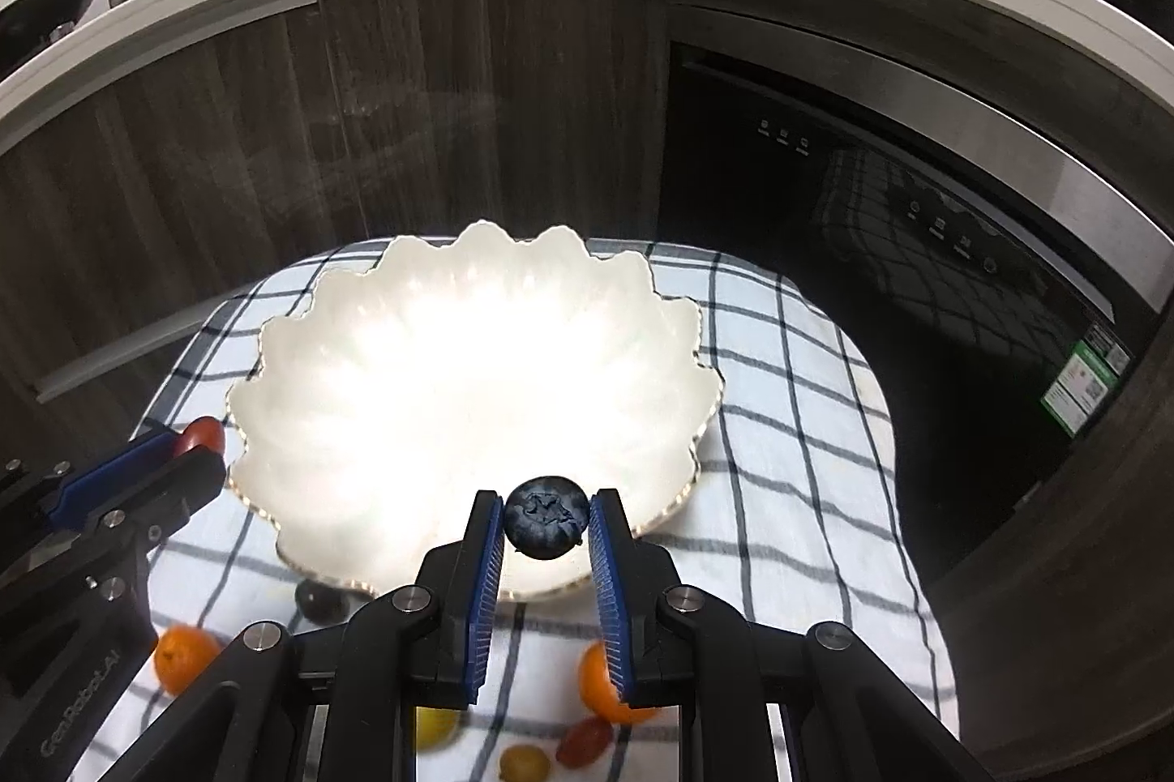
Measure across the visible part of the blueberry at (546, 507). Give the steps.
Real size ~ 2.1 cm
Edges: (546, 476), (546, 561)
Apparent size = 561 - 476 = 85 px
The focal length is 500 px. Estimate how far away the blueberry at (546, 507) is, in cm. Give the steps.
Depth = focal length * real size / apparent size = 500 * 2.1 / 85 = 12.4 cm
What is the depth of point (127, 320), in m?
0.477
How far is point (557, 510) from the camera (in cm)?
11.5
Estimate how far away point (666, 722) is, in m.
0.187
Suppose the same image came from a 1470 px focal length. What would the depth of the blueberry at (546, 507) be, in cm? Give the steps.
Depth = focal length * real size / apparent size = 1470 * 2.1 / 85 = 36.3 cm
